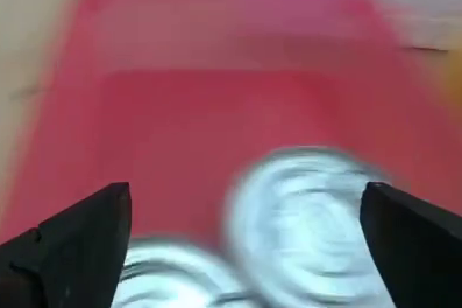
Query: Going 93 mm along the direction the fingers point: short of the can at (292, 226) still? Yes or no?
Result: No.
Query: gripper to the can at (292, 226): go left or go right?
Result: For the can at (292, 226), it's right.
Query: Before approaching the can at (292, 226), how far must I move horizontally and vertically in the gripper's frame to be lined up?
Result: You'd move 25 mm right and 38 mm down.
